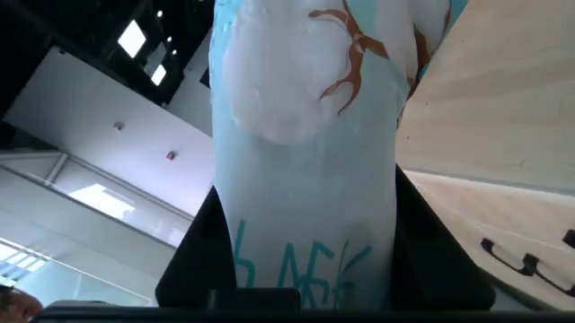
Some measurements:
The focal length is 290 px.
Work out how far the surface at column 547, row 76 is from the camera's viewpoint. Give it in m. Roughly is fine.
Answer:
About 0.23 meters from the camera.
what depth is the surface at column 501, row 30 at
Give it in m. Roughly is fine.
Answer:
It's roughly 0.31 meters from the lens.
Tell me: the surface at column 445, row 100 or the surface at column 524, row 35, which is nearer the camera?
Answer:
The surface at column 524, row 35 is nearer the lens.
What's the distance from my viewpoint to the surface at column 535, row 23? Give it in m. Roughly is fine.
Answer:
0.27 meters.
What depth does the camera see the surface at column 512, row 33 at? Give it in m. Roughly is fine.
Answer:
Somewhere near 0.29 meters.
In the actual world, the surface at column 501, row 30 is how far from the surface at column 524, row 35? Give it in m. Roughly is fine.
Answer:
approx 0.03 meters
